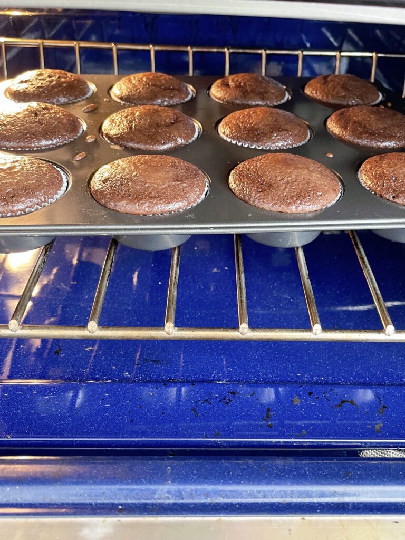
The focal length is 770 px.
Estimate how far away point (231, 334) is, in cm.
44.3
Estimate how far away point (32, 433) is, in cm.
46.0
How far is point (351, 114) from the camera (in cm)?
55.1
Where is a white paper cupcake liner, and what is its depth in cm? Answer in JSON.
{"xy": [161, 148], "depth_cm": 52.3}
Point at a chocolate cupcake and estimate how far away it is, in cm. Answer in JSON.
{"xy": [149, 185], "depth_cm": 47.3}
